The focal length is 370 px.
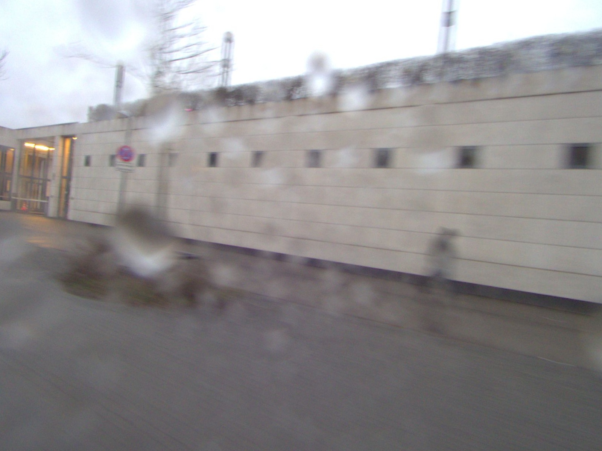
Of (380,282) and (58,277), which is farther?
(380,282)

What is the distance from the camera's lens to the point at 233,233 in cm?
1457

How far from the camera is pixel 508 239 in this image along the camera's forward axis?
32.7ft

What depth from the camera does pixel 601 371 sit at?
8.79 m

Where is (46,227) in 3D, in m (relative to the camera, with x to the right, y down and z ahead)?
(-11.49, 0.07, 16.14)

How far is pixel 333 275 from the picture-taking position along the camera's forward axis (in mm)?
10689

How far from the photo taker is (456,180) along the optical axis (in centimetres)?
1066

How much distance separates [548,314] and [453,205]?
3560mm

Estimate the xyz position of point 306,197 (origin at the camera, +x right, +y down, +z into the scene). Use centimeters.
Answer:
(18, -94, 1302)

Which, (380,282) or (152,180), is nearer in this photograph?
(380,282)

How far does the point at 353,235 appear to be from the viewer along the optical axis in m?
12.1

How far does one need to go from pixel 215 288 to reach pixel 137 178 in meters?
13.7

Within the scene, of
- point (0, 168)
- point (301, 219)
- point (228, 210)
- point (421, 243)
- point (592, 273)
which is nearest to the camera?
point (592, 273)

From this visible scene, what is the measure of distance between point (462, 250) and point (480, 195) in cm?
149

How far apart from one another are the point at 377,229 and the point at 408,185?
1.56m

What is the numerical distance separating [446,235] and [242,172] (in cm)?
812

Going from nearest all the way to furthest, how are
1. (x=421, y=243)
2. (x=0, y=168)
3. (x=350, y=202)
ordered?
(x=421, y=243), (x=350, y=202), (x=0, y=168)

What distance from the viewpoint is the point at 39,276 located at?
659cm

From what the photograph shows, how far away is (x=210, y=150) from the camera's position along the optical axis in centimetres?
1545

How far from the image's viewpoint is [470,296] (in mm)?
9656

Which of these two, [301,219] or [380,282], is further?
[301,219]

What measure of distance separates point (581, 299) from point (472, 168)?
3974 millimetres

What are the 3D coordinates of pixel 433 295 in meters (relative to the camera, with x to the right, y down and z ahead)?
(3.17, 1.64, 9.09)
